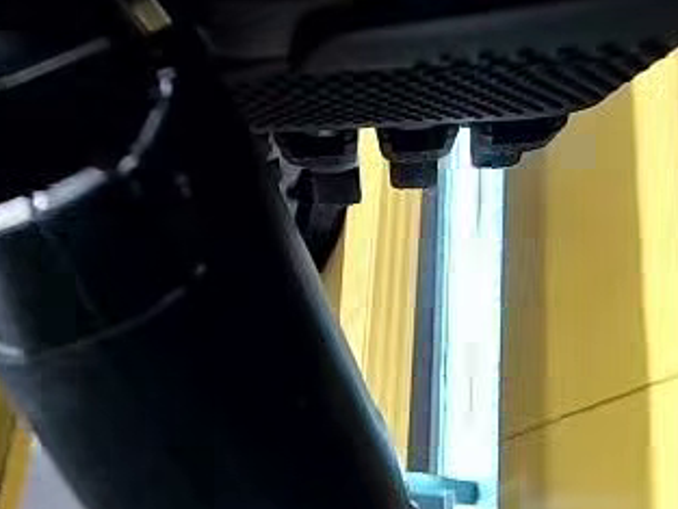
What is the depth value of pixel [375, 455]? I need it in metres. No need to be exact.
It's roughly 0.08 metres from the lens.
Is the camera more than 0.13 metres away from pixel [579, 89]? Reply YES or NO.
NO
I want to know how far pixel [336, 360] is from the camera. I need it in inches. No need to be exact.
3 inches from the camera.
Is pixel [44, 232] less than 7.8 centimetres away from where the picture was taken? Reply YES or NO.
YES
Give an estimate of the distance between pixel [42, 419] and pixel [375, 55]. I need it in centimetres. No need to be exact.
Estimated: 5 centimetres.
